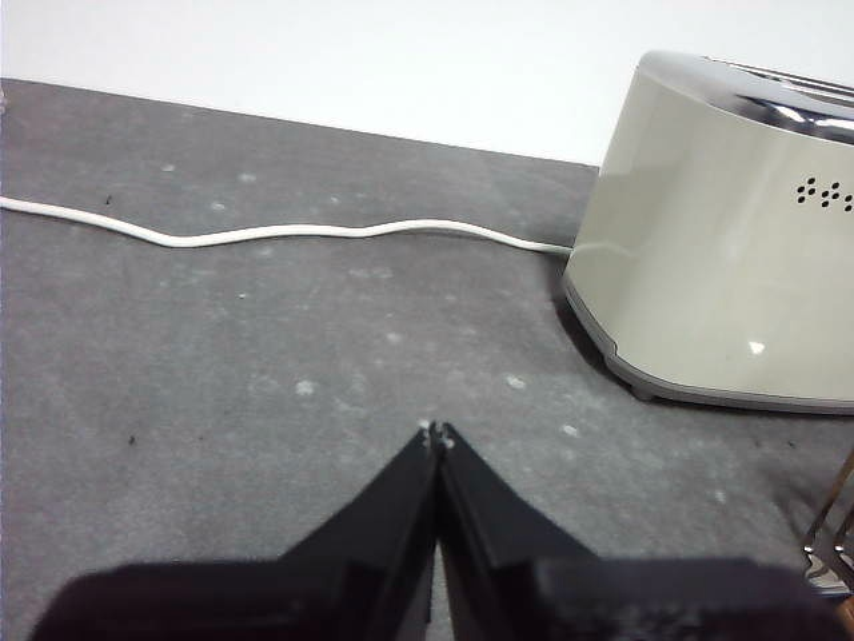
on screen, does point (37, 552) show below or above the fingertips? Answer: below
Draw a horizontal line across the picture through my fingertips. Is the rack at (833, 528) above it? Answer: no
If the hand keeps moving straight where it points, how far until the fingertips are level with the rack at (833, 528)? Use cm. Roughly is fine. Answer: 14 cm
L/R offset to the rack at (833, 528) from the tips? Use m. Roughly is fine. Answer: right by 0.20 m
